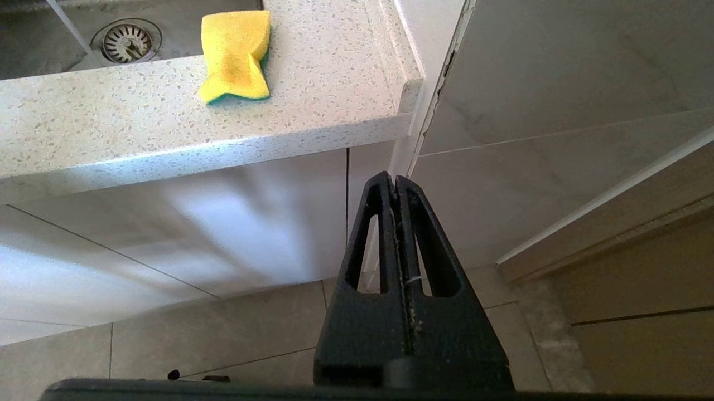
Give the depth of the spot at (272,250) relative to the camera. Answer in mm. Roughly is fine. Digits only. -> 749
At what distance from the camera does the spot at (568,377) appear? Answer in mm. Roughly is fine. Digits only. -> 1071
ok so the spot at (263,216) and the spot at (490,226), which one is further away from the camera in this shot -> spot at (490,226)
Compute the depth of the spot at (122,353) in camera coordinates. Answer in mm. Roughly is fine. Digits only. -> 1093
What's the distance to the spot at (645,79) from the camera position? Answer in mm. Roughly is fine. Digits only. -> 318
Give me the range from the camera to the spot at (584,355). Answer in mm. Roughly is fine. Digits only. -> 1078
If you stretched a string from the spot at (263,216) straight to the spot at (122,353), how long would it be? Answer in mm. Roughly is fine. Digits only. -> 898
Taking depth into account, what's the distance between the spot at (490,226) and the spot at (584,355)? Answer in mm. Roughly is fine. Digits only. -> 696
